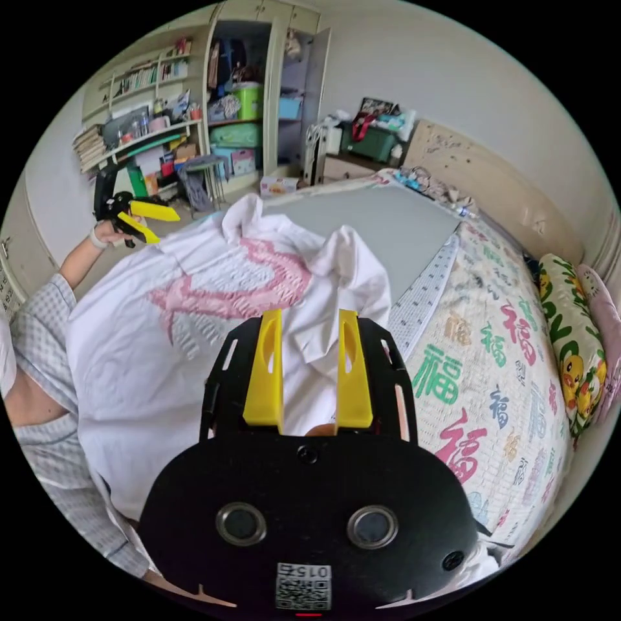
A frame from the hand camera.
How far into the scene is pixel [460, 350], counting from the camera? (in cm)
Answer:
~31.0 cm
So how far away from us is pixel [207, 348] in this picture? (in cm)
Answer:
~25.6 cm
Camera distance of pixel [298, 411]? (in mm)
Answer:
~229 mm
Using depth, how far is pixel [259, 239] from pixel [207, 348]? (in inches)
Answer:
~11.4 in
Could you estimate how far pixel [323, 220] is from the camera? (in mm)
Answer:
~520 mm
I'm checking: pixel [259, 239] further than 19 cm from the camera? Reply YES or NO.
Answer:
YES
